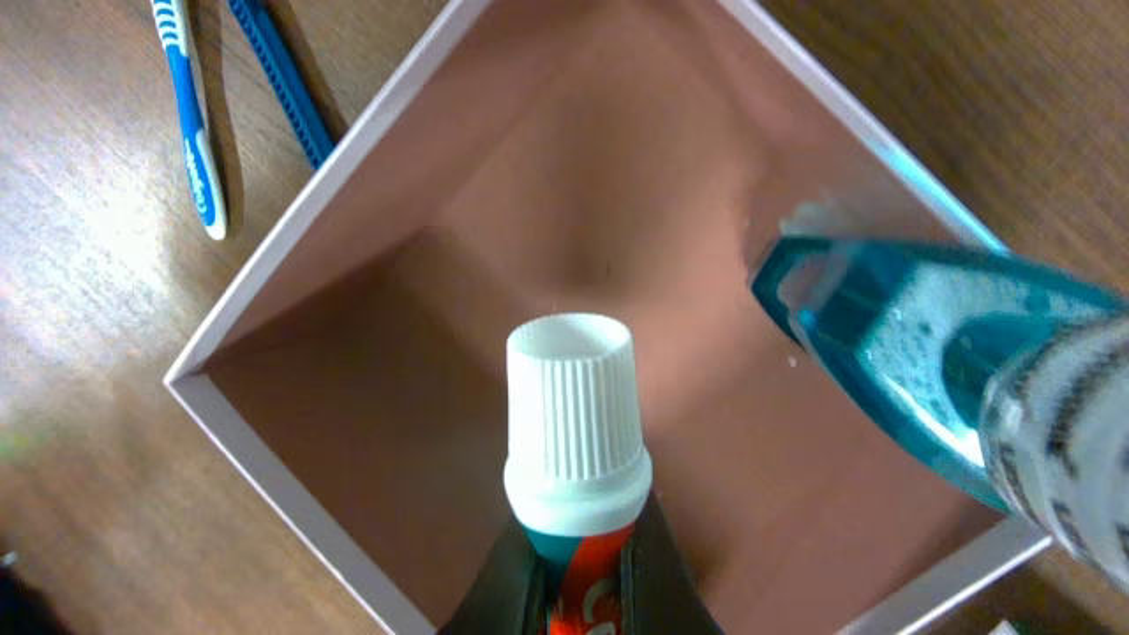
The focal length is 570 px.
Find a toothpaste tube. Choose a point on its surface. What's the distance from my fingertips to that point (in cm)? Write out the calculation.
Where the fingertips would meet: pixel (558, 526), depth ≈ 9.5 cm
Toothpaste tube: pixel (577, 464), depth ≈ 7.2 cm
Forward = object depth − fingertip depth = 7.2 − 9.5 = -2.3 cm
Right of the fingertips ≈ 0.3 cm
Down from the fingertips ≈ -1.6 cm
Straight-line distance = √(forward² + right² + down²) = √((-2.3)² + 0.3² + (-1.6)²) = 2.8 cm
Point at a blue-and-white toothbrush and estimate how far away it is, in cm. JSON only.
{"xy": [198, 156], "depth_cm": 26.0}
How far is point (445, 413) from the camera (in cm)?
26.0
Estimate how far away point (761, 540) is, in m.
0.239
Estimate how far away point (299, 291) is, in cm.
20.5
